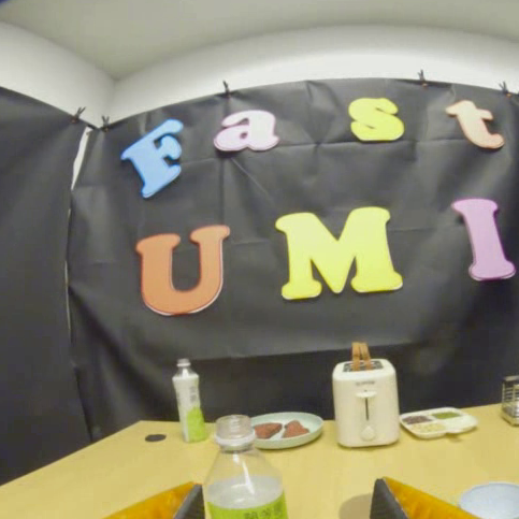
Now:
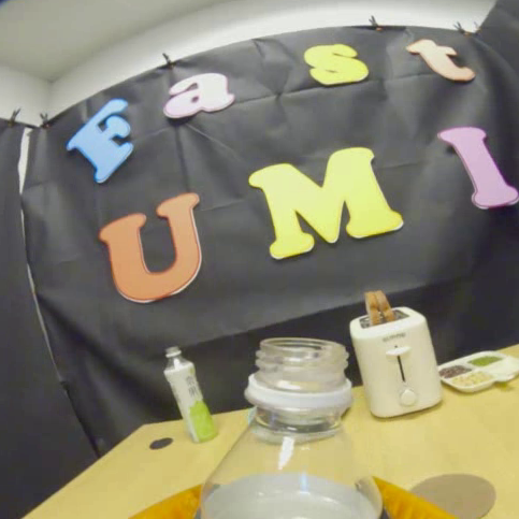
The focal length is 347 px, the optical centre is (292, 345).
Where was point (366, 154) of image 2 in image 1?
[383, 214]
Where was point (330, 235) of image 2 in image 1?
[336, 286]
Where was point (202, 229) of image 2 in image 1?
[227, 260]
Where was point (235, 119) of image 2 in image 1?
[275, 162]
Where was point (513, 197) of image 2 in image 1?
[508, 271]
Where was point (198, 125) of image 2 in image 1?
[241, 161]
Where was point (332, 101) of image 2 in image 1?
[364, 157]
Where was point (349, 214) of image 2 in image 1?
[357, 269]
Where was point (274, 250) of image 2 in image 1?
[285, 291]
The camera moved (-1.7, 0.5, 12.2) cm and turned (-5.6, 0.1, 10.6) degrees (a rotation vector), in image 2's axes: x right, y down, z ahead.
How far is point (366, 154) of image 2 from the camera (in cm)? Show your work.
Match in image 1: (383, 214)
Lens distortion: too large to triangulate
Estimated depth ≈ 76.1 cm
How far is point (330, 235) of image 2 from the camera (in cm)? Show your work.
Match in image 1: (336, 286)
Lens distortion: too large to triangulate
Estimated depth ≈ 80.0 cm
